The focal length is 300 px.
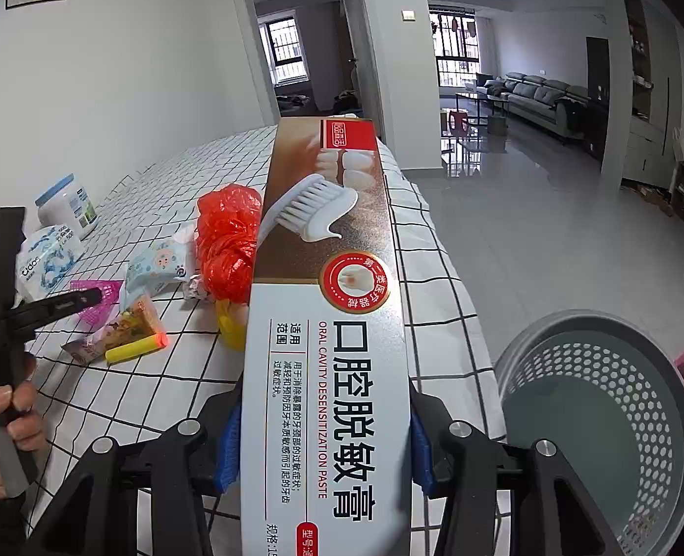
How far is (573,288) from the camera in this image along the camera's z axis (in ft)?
3.858

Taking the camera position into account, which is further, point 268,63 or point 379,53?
point 268,63

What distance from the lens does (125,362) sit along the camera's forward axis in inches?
8.55

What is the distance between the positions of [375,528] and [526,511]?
4.4 centimetres

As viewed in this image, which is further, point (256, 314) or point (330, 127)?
point (330, 127)

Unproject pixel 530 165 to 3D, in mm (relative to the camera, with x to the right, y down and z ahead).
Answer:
(1877, -1148, 2424)

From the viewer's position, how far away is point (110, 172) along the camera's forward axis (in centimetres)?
76.1

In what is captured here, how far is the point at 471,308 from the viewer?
0.702 feet

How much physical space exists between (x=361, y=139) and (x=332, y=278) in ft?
0.265

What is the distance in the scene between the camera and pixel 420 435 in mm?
77

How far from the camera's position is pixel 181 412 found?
0.579ft

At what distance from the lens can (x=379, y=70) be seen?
5.652 ft

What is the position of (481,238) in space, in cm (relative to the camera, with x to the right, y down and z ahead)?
(78.1, -23.2, 155.7)

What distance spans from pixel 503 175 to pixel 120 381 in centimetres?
273.1

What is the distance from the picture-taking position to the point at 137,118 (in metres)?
0.876

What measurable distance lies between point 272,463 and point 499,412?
14.0cm

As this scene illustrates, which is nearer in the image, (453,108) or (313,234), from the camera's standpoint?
(313,234)

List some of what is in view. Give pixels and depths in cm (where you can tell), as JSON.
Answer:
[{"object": "grey perforated bin", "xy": [602, 407]}, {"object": "toothpaste box", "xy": [328, 358], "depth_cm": 9.1}]
